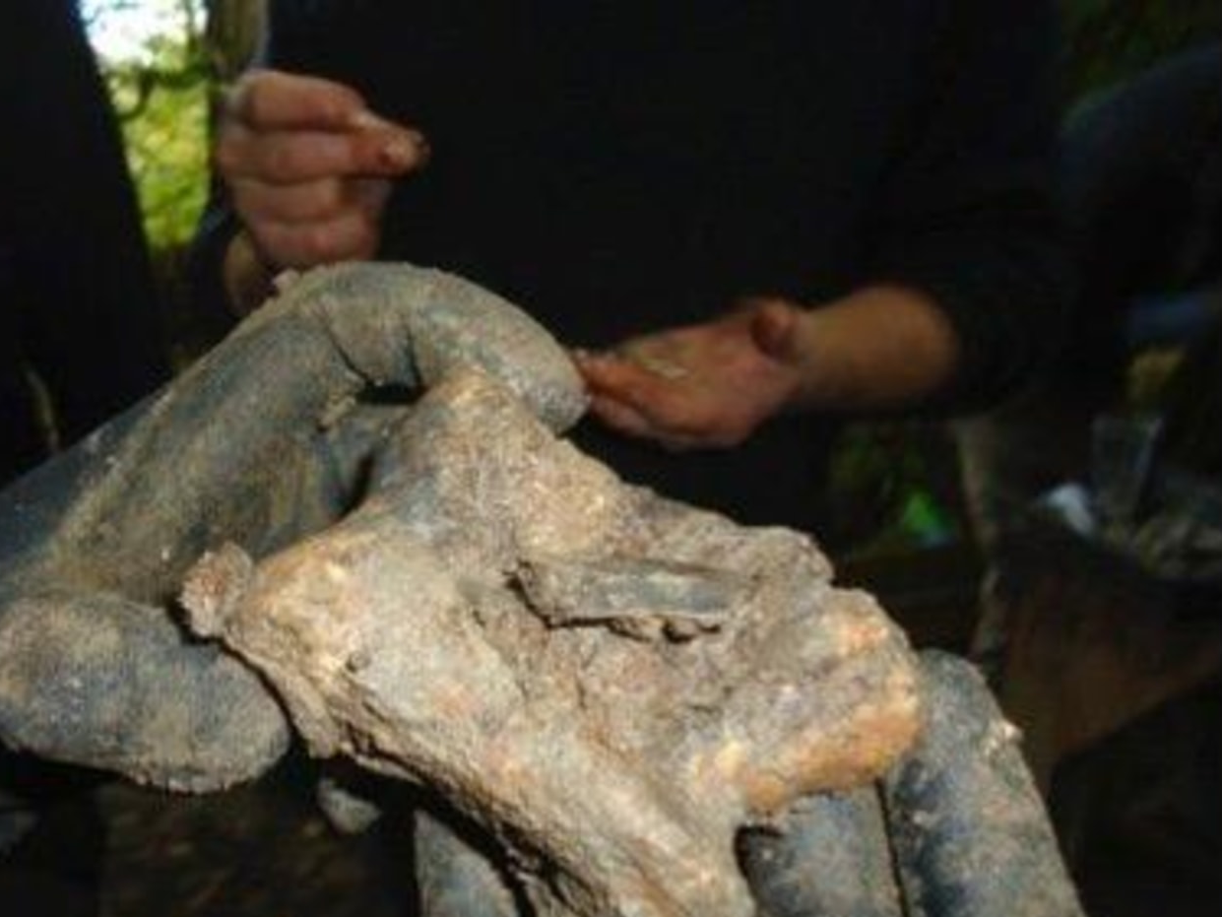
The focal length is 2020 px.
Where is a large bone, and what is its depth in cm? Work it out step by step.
Pixel: (572, 674)
Edge pixels: (224, 550), (844, 786)
Size in pixels = √((844 - 224)² + (786 - 550)²) = 663 px
Real size ≈ 9.5 cm
Distance from the camera = focal length × real size / size in pixels = 2020 × 9.5 / 663 = 28.9 cm
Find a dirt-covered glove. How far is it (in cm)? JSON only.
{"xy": [134, 531], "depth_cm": 31.8}
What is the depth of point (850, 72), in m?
0.459
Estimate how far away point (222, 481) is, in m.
0.321
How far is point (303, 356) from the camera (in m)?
0.322
